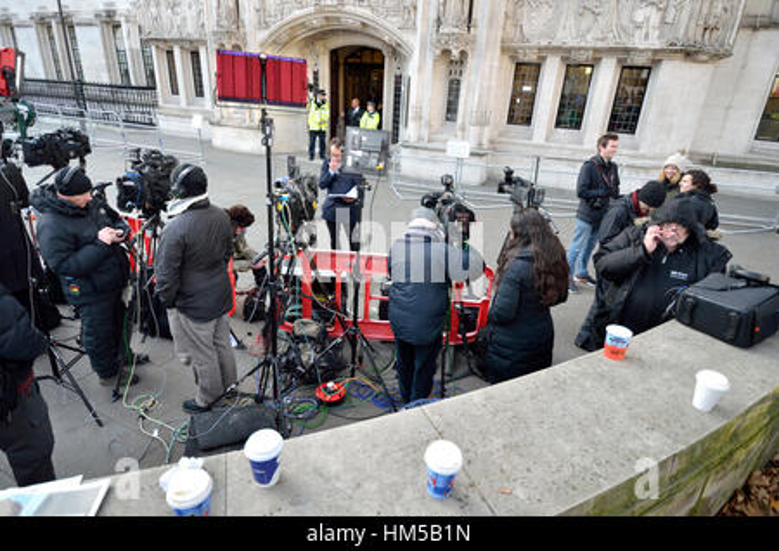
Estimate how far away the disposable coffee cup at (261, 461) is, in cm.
134.5
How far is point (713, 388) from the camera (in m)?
1.86
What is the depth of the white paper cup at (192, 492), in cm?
123.2
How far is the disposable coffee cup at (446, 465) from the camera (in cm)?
134.1
